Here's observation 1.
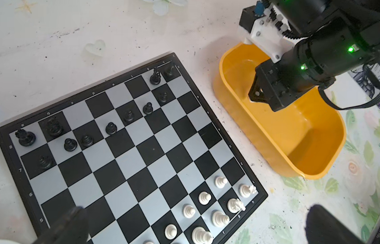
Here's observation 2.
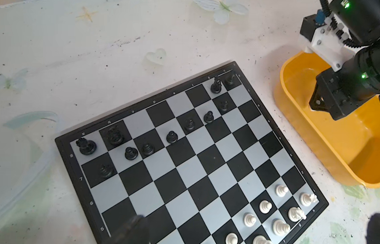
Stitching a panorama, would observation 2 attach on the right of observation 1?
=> no
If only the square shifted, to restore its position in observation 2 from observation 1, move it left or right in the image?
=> right
